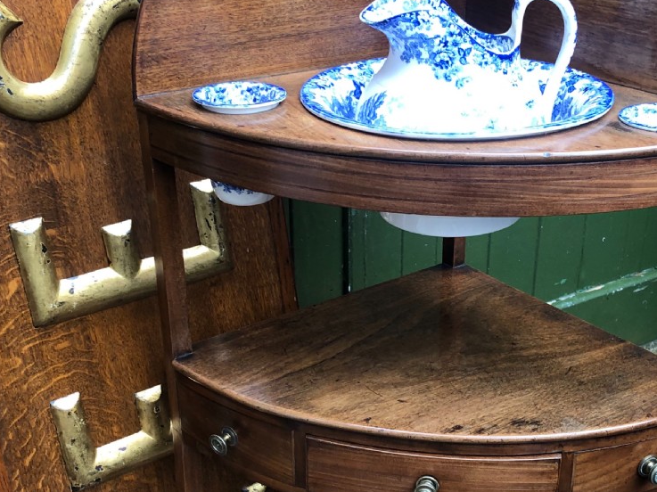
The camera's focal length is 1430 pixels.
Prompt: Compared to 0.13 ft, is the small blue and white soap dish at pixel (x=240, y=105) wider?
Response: Yep

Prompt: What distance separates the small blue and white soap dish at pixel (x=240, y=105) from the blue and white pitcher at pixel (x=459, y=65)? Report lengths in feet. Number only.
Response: 0.8

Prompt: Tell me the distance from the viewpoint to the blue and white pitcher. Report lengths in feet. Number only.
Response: 5.0

